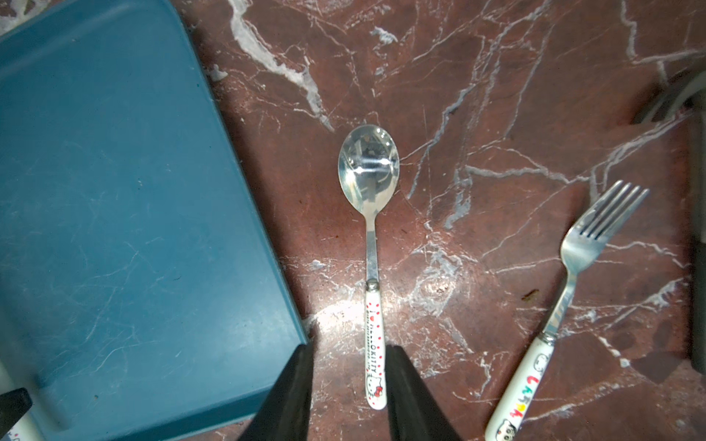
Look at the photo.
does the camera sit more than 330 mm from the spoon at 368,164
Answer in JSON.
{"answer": false}
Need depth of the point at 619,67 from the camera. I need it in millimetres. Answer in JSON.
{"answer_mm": 141}
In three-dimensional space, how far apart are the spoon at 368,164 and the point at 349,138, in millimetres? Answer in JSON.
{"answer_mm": 19}
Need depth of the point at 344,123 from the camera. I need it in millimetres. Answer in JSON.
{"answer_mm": 157}
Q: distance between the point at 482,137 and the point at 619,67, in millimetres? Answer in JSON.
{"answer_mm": 81}
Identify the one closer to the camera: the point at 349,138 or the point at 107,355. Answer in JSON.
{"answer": "point at 349,138"}
